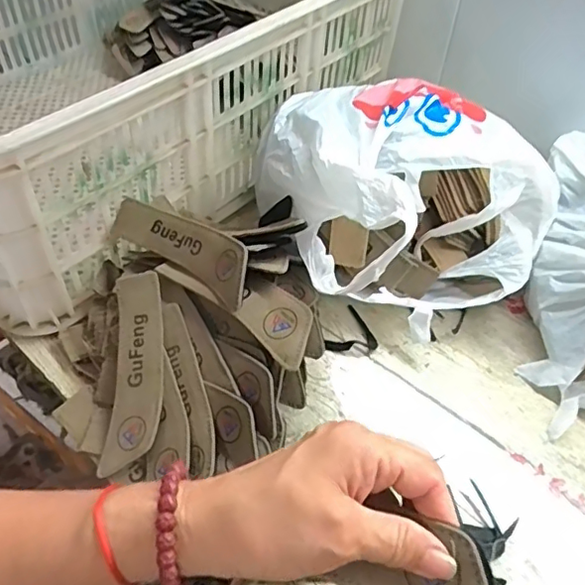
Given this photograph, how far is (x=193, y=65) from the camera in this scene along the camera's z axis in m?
0.455

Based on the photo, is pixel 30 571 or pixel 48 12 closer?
pixel 30 571

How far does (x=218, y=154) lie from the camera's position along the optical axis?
1.858 feet

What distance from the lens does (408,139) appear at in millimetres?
516

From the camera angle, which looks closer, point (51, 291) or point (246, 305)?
point (246, 305)

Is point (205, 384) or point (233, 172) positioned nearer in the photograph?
point (205, 384)

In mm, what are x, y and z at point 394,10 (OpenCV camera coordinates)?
(129, -358, 710)

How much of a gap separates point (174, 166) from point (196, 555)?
37.2 cm

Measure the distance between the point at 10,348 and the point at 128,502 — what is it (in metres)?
0.810

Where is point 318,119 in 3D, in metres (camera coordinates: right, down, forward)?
(0.024, -0.156, 0.505)

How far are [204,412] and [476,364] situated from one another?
25.6 centimetres

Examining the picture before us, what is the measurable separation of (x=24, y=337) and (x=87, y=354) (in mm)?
68

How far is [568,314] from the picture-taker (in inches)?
19.53

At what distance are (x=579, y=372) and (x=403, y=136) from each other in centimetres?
26.0

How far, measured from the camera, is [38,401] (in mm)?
868

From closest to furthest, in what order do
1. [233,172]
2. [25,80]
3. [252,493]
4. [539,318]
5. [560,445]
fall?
[252,493] → [560,445] → [539,318] → [233,172] → [25,80]

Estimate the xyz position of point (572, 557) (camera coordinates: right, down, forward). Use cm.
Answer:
(20.0, 19.0, 39.9)

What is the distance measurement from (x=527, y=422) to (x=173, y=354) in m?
0.302

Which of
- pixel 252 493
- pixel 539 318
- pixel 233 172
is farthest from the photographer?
pixel 233 172

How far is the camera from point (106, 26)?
2.959 feet

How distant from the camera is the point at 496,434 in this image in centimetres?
46.5

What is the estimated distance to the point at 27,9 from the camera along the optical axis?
0.799 meters

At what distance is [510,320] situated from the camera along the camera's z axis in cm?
55.3
